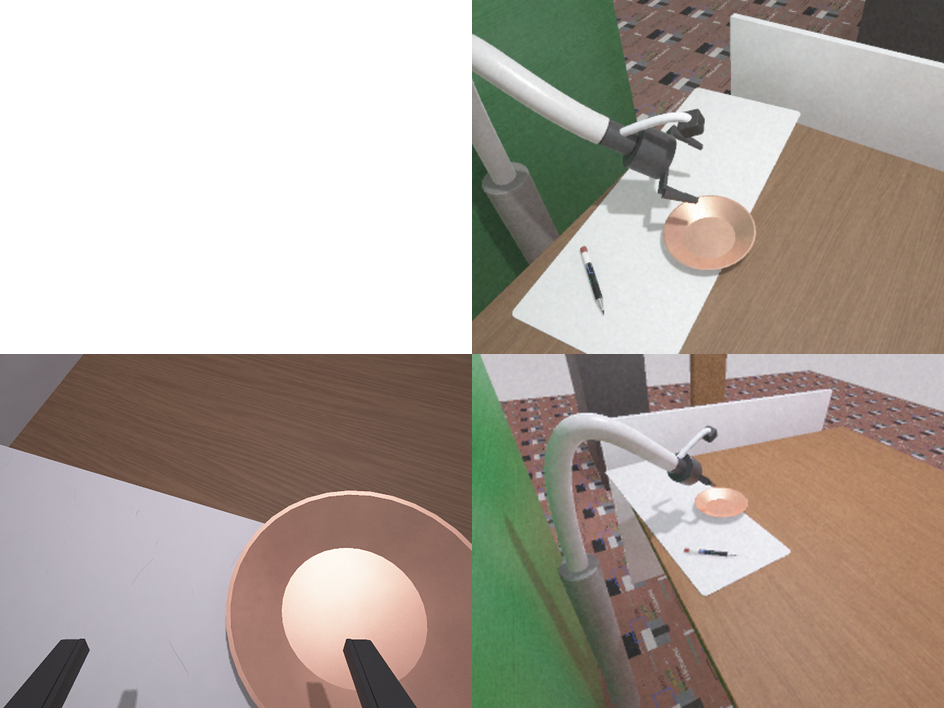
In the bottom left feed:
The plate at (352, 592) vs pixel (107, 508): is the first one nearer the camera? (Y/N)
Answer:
Y
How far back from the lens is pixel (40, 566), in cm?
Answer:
25.5 centimetres
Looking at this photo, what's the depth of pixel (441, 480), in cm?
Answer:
22.1 centimetres
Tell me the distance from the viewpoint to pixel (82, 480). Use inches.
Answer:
11.0 inches
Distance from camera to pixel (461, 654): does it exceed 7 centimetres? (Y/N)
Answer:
Y
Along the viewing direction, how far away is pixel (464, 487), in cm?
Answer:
21.6 centimetres
